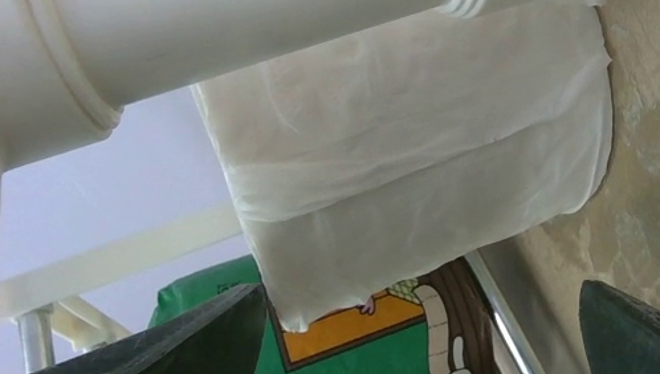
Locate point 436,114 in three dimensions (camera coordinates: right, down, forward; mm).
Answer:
(25, -17, 134)

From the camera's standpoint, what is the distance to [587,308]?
0.439ft

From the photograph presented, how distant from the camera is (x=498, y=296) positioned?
8.82 inches

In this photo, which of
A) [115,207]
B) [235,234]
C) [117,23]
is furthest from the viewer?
[115,207]

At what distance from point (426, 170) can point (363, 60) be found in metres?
0.03

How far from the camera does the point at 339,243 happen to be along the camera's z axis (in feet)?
0.47

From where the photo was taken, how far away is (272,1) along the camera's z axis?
0.280 feet

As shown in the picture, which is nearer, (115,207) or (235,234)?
(235,234)

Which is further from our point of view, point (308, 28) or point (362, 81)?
point (362, 81)

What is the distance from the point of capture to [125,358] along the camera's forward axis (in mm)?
97

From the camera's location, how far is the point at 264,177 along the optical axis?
0.426ft

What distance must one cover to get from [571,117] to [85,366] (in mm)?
118

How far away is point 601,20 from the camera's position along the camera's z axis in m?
0.14

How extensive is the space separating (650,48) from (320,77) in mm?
78

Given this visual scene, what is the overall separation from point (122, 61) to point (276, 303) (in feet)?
0.27

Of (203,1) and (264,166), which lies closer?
(203,1)

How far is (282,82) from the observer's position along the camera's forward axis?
0.13m

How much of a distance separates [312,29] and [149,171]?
1.499 feet

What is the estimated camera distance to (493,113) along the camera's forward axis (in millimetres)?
136

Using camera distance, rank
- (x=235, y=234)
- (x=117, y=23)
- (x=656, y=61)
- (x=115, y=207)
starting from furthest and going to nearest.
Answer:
1. (x=115, y=207)
2. (x=235, y=234)
3. (x=656, y=61)
4. (x=117, y=23)

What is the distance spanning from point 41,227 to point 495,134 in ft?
1.56

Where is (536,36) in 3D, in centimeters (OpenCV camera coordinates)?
(5.0, -3.7, 13.3)

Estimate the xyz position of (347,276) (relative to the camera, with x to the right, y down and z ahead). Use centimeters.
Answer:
(0.5, 2.3, 14.9)
